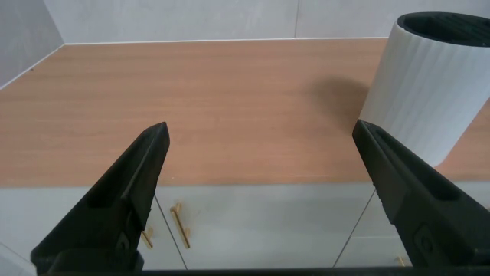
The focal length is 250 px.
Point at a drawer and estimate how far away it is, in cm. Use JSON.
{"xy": [262, 226], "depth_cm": 53.0}
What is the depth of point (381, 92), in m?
0.394
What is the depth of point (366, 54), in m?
0.765
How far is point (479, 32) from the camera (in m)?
0.322
